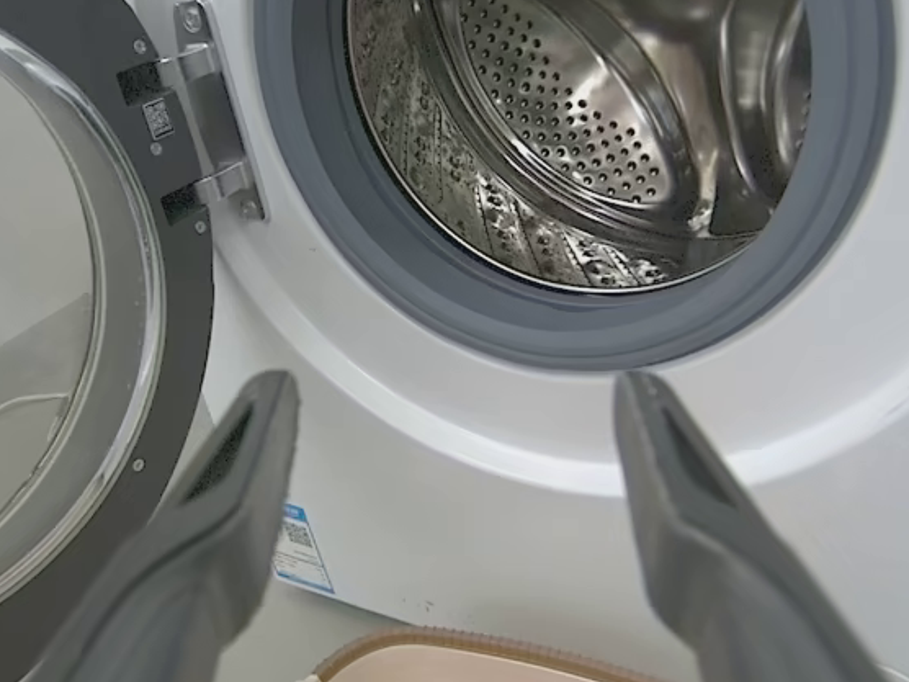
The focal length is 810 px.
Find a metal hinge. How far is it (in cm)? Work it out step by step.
Position in the image: (190, 74)
Endpoints: (175, 5), (230, 200)
Size in pixels = √((230 - 175)² + (200 - 5)²) = 203 px
Actual size ≈ 12.2 cm
Depth = focal length · actual size / size in pixels = 810 · 12.2 / 203 = 48.7 cm
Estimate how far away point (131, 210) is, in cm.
48.0
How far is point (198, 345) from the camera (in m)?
0.54
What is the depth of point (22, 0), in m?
0.41
